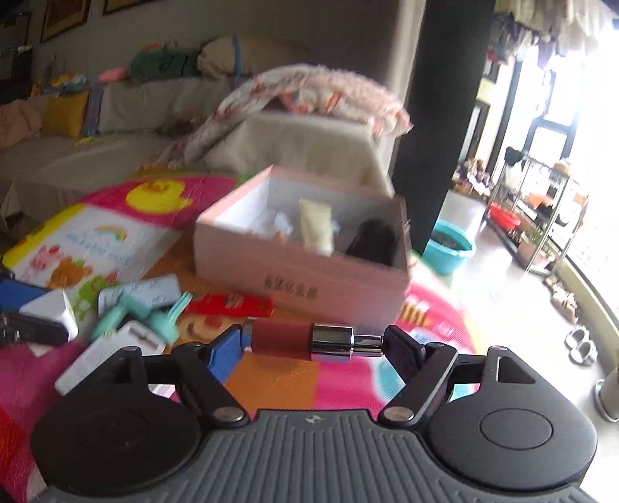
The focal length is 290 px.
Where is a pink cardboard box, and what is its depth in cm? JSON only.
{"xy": [336, 289], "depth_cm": 24.3}
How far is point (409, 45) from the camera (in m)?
0.622
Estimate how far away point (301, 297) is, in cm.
25.6
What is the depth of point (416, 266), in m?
0.382
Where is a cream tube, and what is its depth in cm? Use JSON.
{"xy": [317, 226], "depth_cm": 34.9}
